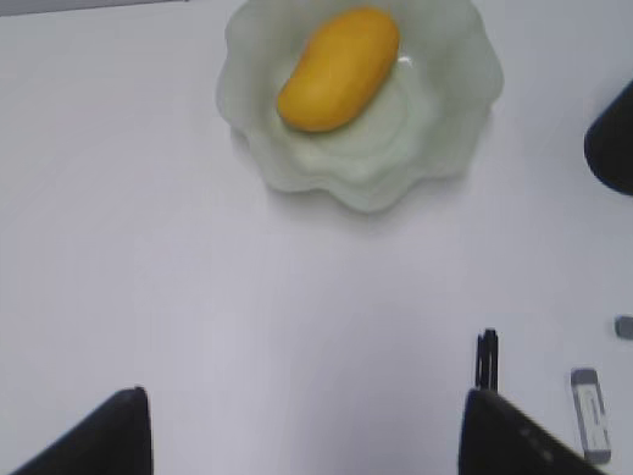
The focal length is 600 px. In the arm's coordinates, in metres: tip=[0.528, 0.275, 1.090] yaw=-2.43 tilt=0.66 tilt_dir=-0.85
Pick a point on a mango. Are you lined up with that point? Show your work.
Mango: at (348, 58)
Where the gripper would land if it went straight down: (299, 448)
Error right in the picture ≈ 0.035 m
Error up in the picture ≈ 0.278 m
Picture right, in the arm's axes = (cos(yaw), sin(yaw)) = (cos(-2.43), sin(-2.43)) = (-0.757, -0.653)
Picture up, in the arm's axes = (-sin(yaw), cos(yaw)) = (0.653, -0.757)
Move = error right × picture right + error up × picture up = 0.035 × (-0.757, -0.653) + 0.278 × (0.653, -0.757) = (0.155, -0.233) m
Goal = tip + move = (0.528, 0.275) + (0.155, -0.233) = (0.683, 0.042) m
Length of the move = √(0.155² + (-0.233)²) = 0.280 m
Lined up (within 0.02 m)? 0.280 ≥ 0.02, so no
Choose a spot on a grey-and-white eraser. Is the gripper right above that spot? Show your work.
Grey-and-white eraser: at (627, 324)
Where the gripper would land if it went straight down: (299, 448)
Error right in the picture ≈ 0.235 m
Error up in the picture ≈ 0.088 m
Picture right, in the arm's axes = (cos(yaw), sin(yaw)) = (cos(-2.43), sin(-2.43)) = (-0.757, -0.653)
Picture up, in the arm's axes = (-sin(yaw), cos(yaw)) = (0.653, -0.757)
Move = error right × picture right + error up × picture up = 0.235 × (-0.757, -0.653) + 0.088 × (0.653, -0.757) = (-0.120, -0.220) m
Goal = tip + move = (0.528, 0.275) + (-0.120, -0.220) = (0.408, 0.055) m
Length of the move = √((-0.120)² + (-0.220)²) = 0.251 m
Lined up (within 0.02 m)? 0.251 ≥ 0.02, so no
